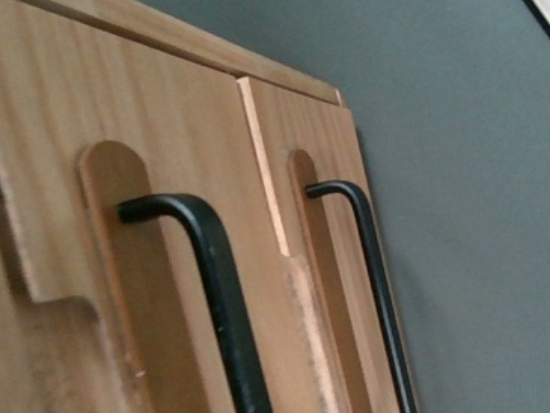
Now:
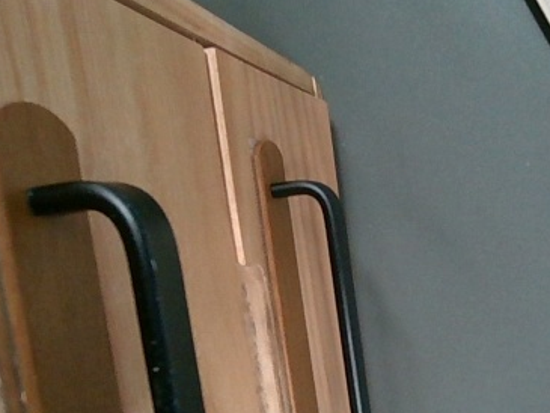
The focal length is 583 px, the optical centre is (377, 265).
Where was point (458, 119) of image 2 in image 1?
[470, 112]
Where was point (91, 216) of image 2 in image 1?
[162, 222]
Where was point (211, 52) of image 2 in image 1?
[244, 80]
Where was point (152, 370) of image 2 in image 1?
[218, 330]
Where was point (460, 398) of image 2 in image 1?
[496, 367]
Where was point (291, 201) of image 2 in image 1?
[325, 200]
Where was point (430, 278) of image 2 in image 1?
[458, 259]
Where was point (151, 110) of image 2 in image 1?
[199, 135]
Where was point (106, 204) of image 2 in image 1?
[172, 209]
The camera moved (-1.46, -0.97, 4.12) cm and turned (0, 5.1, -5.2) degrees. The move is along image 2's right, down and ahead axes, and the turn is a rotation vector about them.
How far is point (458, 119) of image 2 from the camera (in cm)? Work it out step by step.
Match in image 1: (470, 112)
Lens distortion: small
With the camera's turn undone = (470, 112) rotated by (0, -5.1, 5.2) degrees = (431, 120)
Parallax in x = 431 - 458 = -27 px
Pixels from centre = 431 - 377 = 54 px
Depth = (focal length * move right - pixels from centre * move ahead) / parallax = (583 * (-1.46) - 54 * 4.12) / (-27) = (-851.18 - 222.48) / (-27) = -1073.66 / (-27) = 39.8 cm
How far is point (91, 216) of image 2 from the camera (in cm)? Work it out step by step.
Match in image 1: (162, 222)
Lens distortion: small
With the camera's turn undone = (162, 222) rotated by (0, -5.1, 5.2) degrees = (106, 198)
Parallax in y = 198 - 216 = -18 px
Pixels from centre = 198 - 265 = -67 px
Depth = (focal length * move down - pixels from centre * move ahead) / parallax = (583 * (-0.97) - (-67) * 4.12) / (-18) = (-565.51 - (-276.04)) / (-18) = -289.47 / (-18) = 16.1 cm
